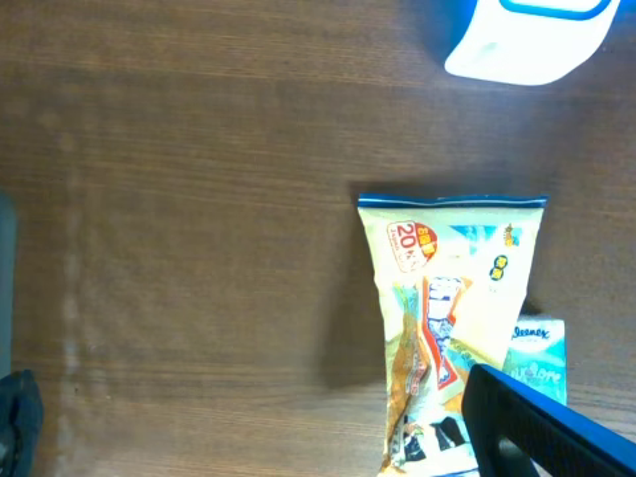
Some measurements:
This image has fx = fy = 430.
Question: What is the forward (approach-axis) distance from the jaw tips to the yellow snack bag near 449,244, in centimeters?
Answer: 21.7 cm

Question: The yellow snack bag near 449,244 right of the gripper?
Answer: yes

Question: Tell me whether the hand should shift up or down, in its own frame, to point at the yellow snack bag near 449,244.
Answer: down

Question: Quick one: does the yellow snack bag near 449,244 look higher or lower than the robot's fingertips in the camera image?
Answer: higher

